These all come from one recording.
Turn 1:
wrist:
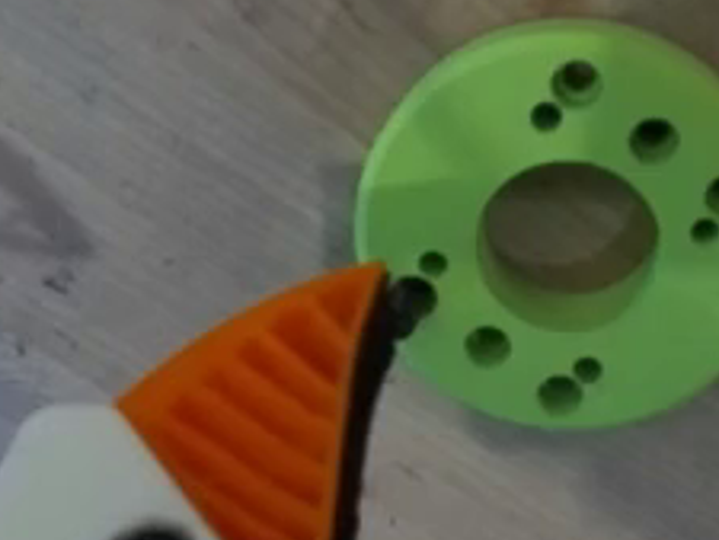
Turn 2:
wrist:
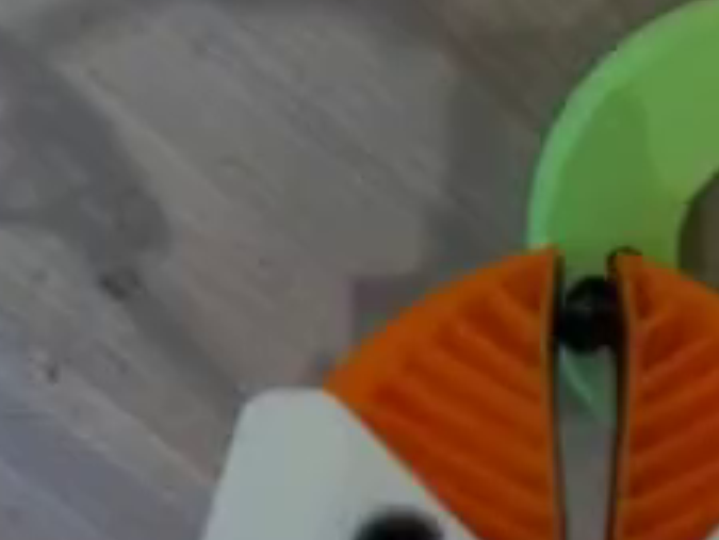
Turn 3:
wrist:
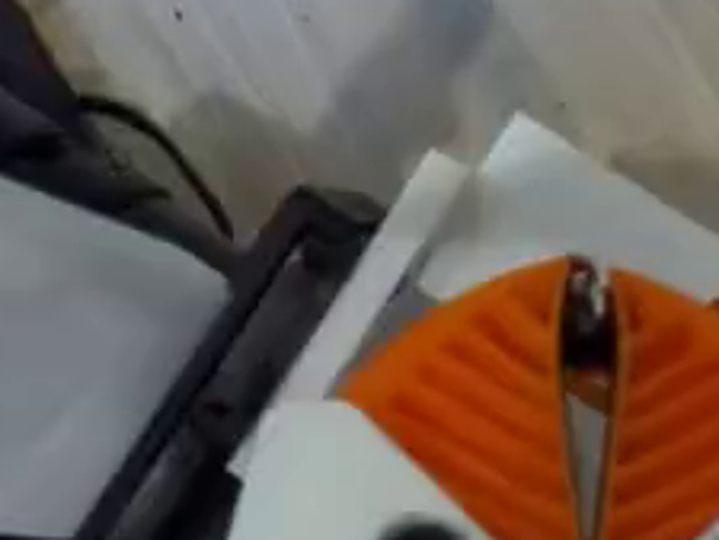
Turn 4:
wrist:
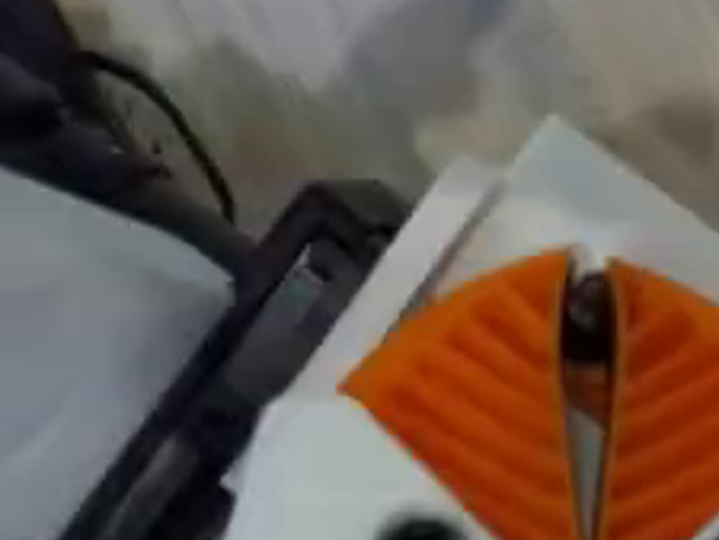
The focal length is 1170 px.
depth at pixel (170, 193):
9 inches
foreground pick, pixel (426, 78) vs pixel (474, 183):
pixel (474, 183)
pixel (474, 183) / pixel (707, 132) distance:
8 inches
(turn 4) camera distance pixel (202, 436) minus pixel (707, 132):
-6 inches
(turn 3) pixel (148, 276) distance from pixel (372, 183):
9 inches
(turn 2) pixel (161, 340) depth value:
9 inches
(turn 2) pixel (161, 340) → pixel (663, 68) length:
4 inches
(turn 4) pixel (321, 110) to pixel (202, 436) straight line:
8 inches
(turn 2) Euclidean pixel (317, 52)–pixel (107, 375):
3 inches
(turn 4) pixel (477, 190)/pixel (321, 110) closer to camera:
pixel (477, 190)
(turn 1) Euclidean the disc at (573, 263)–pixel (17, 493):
6 inches
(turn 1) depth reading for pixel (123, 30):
10 inches
